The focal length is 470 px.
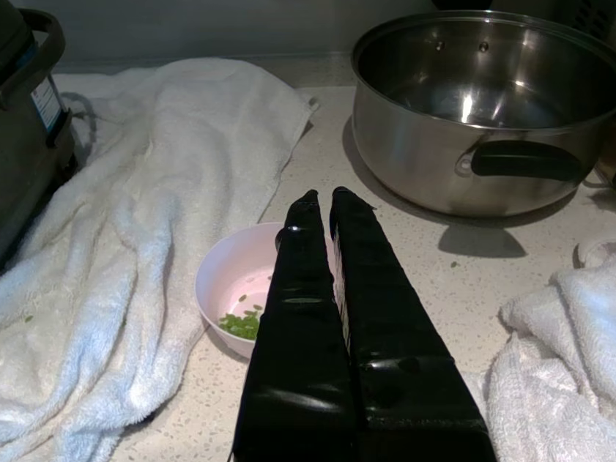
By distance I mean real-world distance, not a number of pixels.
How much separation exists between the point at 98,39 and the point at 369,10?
13.71 inches

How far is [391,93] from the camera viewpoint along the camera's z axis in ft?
1.623

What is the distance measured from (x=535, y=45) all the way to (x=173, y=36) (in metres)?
0.419

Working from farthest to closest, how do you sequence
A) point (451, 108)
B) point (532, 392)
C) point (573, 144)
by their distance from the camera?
point (451, 108) → point (573, 144) → point (532, 392)

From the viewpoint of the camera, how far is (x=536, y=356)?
313 mm

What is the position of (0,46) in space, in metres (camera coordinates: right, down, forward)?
(-0.236, -0.141, 0.348)

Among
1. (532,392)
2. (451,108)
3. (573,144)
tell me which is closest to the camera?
(532,392)

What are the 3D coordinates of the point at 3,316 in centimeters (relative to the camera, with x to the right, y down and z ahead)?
(-23.3, 6.5, 34.8)

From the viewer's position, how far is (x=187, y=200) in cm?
42.5

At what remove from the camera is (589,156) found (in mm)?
375

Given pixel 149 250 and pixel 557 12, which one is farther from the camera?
pixel 557 12

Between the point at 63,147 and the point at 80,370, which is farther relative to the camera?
the point at 63,147

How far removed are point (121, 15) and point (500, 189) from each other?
49.1cm

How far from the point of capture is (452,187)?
380 mm

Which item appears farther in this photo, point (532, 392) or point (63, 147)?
point (63, 147)

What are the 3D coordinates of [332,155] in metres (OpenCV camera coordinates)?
(0.024, -0.078, 0.488)

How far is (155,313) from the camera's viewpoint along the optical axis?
34.3 centimetres

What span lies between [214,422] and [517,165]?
262 millimetres

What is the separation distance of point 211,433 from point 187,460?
22 millimetres

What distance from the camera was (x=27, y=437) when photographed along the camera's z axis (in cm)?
27.2

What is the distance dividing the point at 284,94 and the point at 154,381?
335mm

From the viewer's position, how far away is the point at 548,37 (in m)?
0.454

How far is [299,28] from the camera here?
58.2cm
